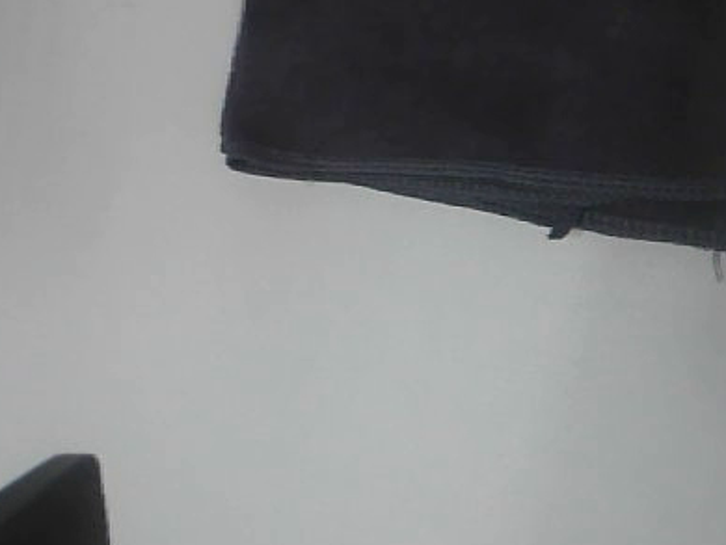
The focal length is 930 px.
- Looking at this photo, what's the depth of the spot at (x=466, y=274)? In centimeters, please. Digits only.
= 33.0
- Find the distance between the spot at (x=161, y=32) and the camera. In centimeters, please. Digits only.
= 38.8
- Which has the larger distance to the camera, the spot at (x=172, y=225) or the spot at (x=551, y=116)?
= spot at (x=172, y=225)
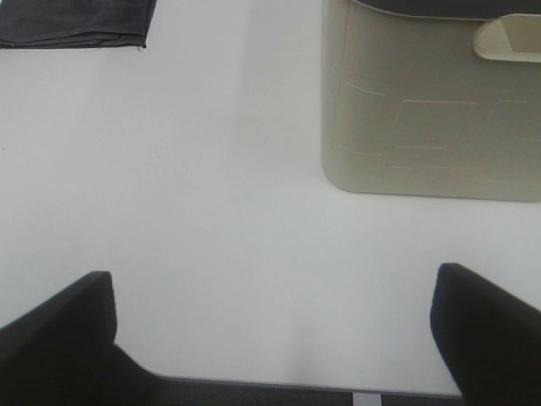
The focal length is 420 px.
- Looking at this photo, what's the depth of the spot at (x=370, y=178)? In centimeters, please. Digits only.
= 36.7
- Find the distance between the spot at (x=101, y=342) and the camera. In centimeters, please. Digits only.
= 11.0
- Which has the larger distance to the camera, the spot at (x=337, y=347) or the spot at (x=77, y=384)?
= spot at (x=337, y=347)
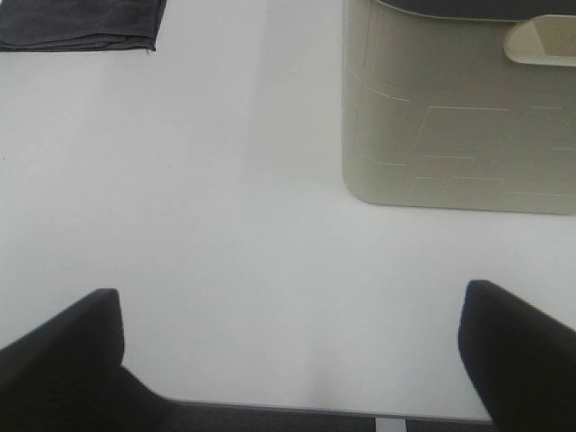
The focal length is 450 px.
- Looking at this photo, what's the depth of the spot at (x=448, y=125)? In centimeters, please. Digits only.
= 29.3
- Find the distance between the spot at (x=187, y=395) and the camera. In centimeters, please. Digits only.
= 30.9
- Which has the larger distance to the camera, the spot at (x=517, y=126) or the spot at (x=389, y=166)?
= spot at (x=389, y=166)
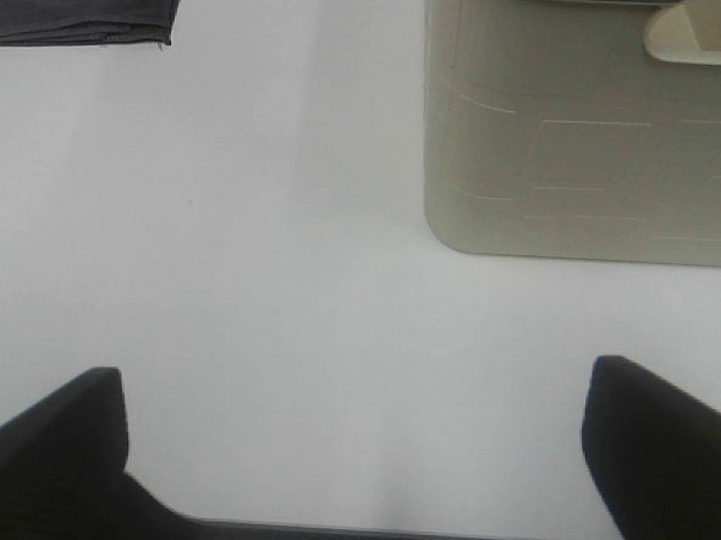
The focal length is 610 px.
- Looking at this photo, what's the depth of the spot at (x=25, y=84)? In centimeters, please. Digits only.
= 47.0
- Find the distance between the spot at (x=87, y=169) and the camera. In centimeters, please. Digits only.
= 42.7
- Which has the larger distance to the camera, the spot at (x=504, y=494) or the spot at (x=583, y=44)?
= spot at (x=504, y=494)
